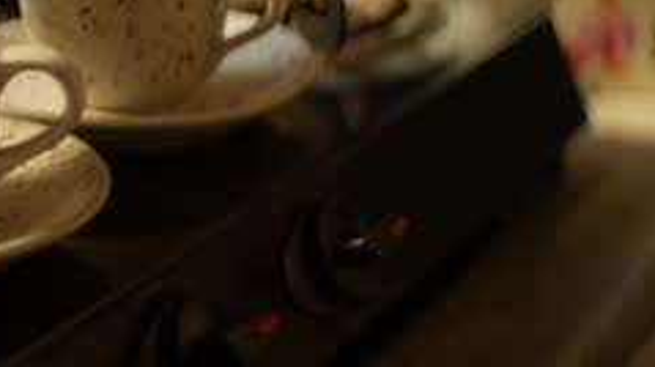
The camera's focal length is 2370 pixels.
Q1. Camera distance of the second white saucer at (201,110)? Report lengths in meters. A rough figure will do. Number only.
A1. 0.87

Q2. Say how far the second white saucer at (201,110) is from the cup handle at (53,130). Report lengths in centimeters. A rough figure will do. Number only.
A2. 10

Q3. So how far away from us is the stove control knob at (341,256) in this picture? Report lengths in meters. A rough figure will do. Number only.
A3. 0.86

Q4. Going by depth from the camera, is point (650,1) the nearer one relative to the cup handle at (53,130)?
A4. no

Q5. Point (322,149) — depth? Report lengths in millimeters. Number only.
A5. 880

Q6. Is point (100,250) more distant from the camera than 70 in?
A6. no

